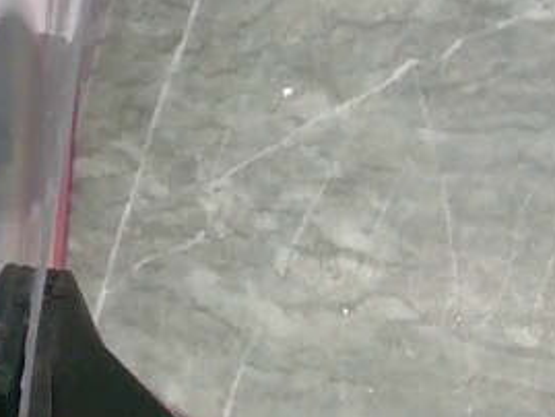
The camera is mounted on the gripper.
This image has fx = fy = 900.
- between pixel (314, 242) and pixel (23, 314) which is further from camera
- That's pixel (314, 242).
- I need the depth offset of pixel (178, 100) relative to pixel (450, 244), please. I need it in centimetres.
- Roughly 5.6 cm farther from the camera.
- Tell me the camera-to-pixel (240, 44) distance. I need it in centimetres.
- The depth is 30.8 cm.
